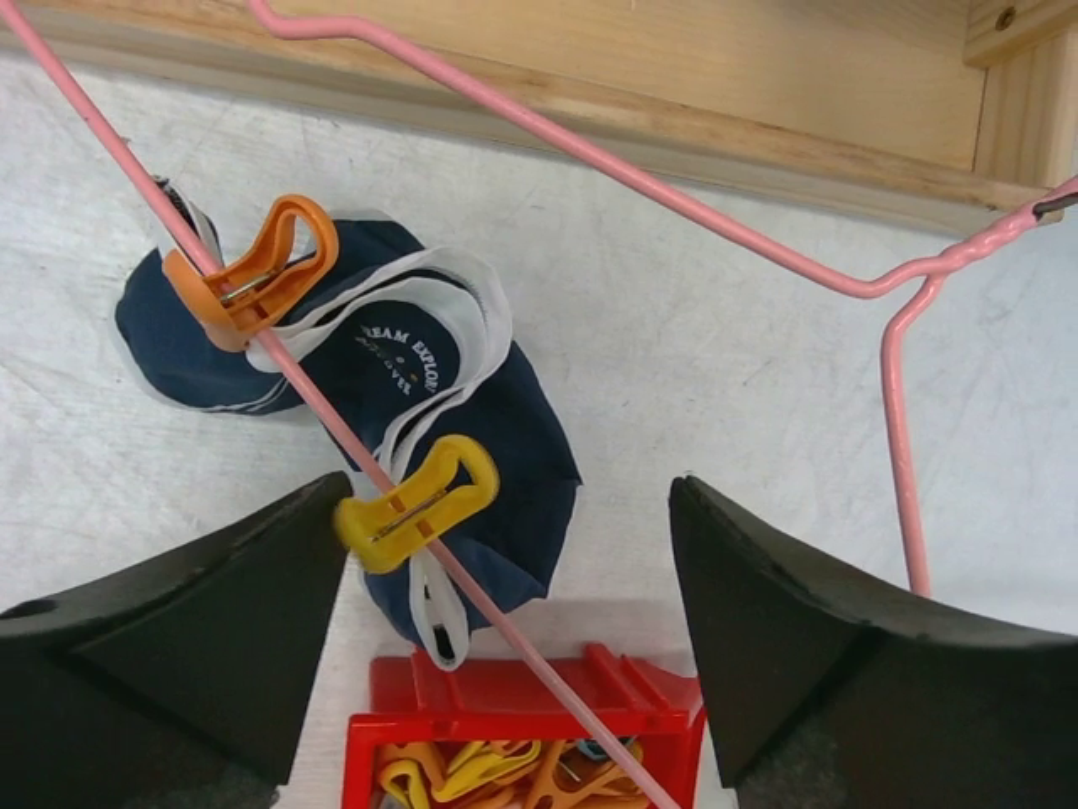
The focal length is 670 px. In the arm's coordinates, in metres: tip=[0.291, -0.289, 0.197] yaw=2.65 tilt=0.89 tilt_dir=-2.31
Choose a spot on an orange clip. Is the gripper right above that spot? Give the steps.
Orange clip: pixel (253, 294)
Where the gripper would land: (424, 434)
Offset right in the picture: about -0.056 m
Offset up in the picture: about 0.041 m
Picture right, in the arm's axes = (cos(yaw), sin(yaw)) = (cos(2.65), sin(2.65)) = (-0.882, 0.472)
Picture up, in the arm's axes = (-sin(yaw), cos(yaw)) = (-0.472, -0.882)
Move = offset right * picture right + offset up * picture up = -0.056 * (-0.882, 0.472) + 0.041 * (-0.472, -0.882) = (0.030, -0.063) m
New position = tip + move = (0.291, -0.289) + (0.030, -0.063) = (0.321, -0.352) m
Length of the move = sqrt(0.030^2 + (-0.063)^2) = 0.070 m
Lined up (within 0.02 m)? 0.070 >= 0.02, so no
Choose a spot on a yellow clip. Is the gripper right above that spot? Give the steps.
Yellow clip: pixel (391, 526)
Where the gripper would land: (424, 434)
Offset right in the picture: about -0.027 m
Offset up in the picture: about -0.009 m
Picture right, in the arm's axes = (cos(yaw), sin(yaw)) = (cos(2.65), sin(2.65)) = (-0.882, 0.472)
Picture up, in the arm's axes = (-sin(yaw), cos(yaw)) = (-0.472, -0.882)
Move = offset right * picture right + offset up * picture up = -0.027 * (-0.882, 0.472) + (-0.009) * (-0.472, -0.882) = (0.028, -0.005) m
New position = tip + move = (0.291, -0.289) + (0.028, -0.005) = (0.319, -0.294) m
Length of the move = sqrt(0.028^2 + (-0.005)^2) = 0.028 m
Lined up (within 0.02 m)? 0.028 >= 0.02, so no
